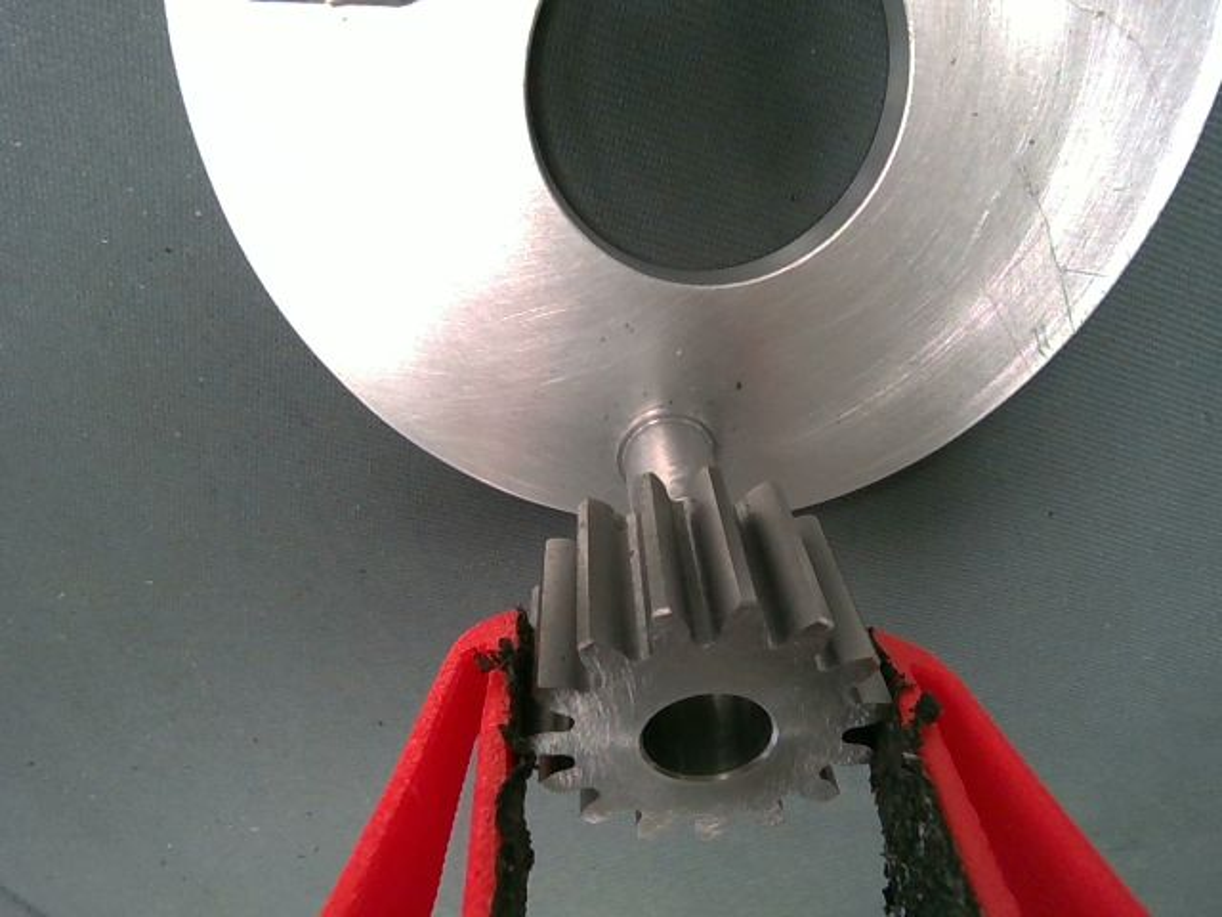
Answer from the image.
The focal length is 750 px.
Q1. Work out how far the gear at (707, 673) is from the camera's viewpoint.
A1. 7.8 centimeters

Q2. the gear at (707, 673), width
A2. 3.6 centimeters

